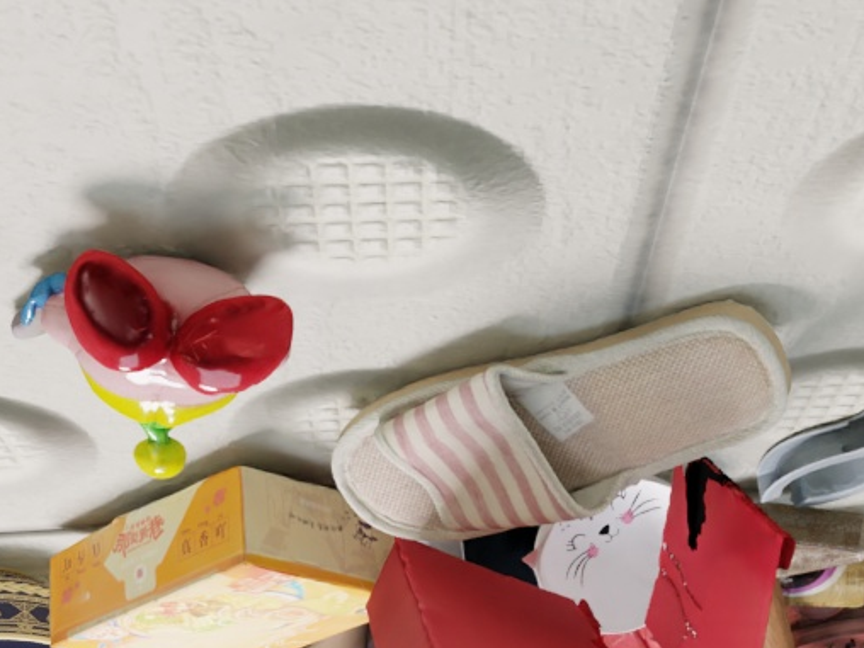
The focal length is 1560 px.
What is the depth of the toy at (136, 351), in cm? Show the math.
Edge pixels: (77, 255), (231, 401)
Actual span across the line of sight ≈ 9.8 cm
Apparent span = √((231 - 77)² + (401 - 255)²) = 212 px
Depth = focal length × actual span / apparent span = 1560 × 9.8 / 212 = 72.1 cm
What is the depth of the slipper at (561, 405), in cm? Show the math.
Edge pixels: (338, 491), (790, 370)
Actual span across the line of sight ≈ 25.3 cm
Apparent span = √((790 - 338)² + (491 - 370)²) = 468 px
Depth = focal length × actual span / apparent span = 1560 × 25.3 / 468 = 84.3 cm
